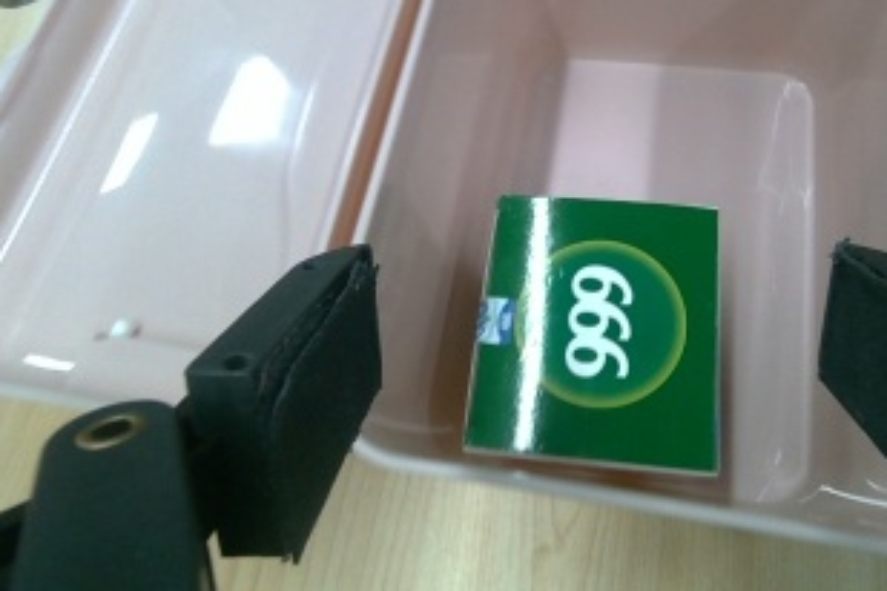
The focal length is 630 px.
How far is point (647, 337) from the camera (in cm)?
18.7
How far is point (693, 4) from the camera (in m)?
0.283
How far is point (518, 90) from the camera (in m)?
0.288
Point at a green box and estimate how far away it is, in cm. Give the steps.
Location: (592, 388)
Edge pixels: (591, 459), (611, 201)
Size in pixels = √((611 − 591)² + (459 − 201)²) = 259 px
True size ≈ 8.0 cm
Depth = focal length × true size ÷ size in pixels = 630 × 8.0 ÷ 259 = 19.5 cm
